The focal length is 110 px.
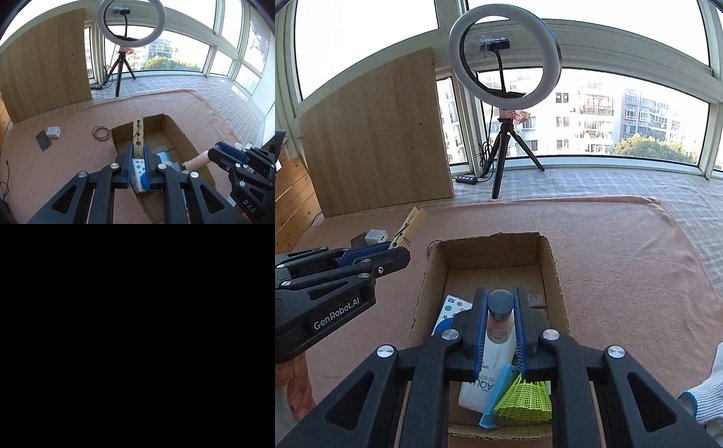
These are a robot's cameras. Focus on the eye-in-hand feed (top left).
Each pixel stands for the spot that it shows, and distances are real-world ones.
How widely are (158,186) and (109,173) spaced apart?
0.038 m

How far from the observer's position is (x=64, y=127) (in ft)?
1.026

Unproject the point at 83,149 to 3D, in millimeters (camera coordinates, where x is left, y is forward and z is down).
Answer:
(161, 269, 94)

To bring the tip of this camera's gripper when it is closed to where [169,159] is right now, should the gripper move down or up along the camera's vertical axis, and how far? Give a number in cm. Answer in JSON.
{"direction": "down", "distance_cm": 7.0}

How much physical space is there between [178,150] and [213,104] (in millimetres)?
409

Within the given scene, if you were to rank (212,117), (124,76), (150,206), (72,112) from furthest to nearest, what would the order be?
(124,76) > (212,117) > (72,112) > (150,206)

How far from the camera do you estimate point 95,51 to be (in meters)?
0.390

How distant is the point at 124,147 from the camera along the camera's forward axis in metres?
0.283

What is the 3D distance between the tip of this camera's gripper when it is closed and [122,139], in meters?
0.168

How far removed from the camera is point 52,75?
0.298 metres

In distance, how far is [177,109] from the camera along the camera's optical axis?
1.373ft

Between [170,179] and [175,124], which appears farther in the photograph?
[175,124]

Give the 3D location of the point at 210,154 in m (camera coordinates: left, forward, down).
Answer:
(-0.097, 0.111, 0.050)

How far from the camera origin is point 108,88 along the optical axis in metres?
0.495

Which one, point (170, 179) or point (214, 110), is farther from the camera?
point (214, 110)

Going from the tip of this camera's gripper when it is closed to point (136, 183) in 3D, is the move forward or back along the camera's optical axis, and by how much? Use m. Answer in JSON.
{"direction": "forward", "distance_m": 0.057}

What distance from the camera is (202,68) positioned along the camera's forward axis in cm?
78.4

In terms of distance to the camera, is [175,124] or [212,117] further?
[212,117]

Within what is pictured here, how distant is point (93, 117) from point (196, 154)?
34.4 cm

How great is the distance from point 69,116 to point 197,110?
1.777ft

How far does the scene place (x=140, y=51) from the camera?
0.535 m

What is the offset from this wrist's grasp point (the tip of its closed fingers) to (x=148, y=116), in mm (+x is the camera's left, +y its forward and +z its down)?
(-30, 153, -36)

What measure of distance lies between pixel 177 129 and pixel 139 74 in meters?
0.446

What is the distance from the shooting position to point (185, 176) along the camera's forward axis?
0.069m

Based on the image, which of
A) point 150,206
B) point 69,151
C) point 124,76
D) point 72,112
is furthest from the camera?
point 124,76

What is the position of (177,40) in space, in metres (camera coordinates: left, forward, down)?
(-0.259, 0.535, -0.508)

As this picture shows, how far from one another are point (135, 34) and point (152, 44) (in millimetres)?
138
